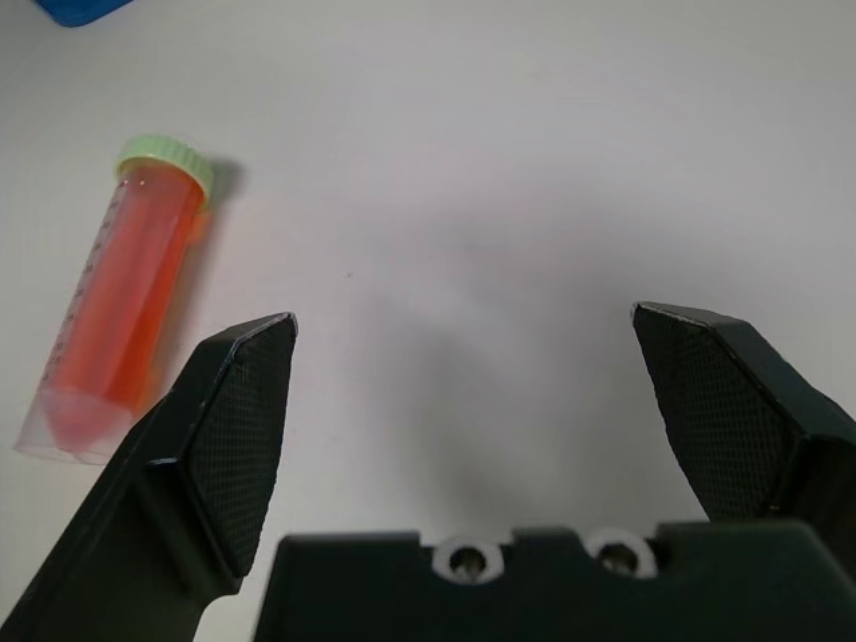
**What's the minimum gripper opening that fits around the red tube (inches)? Digits only.**
1.1

**how long is the thing, the red tube
Report lengths in inches. Digits only.**
4.5

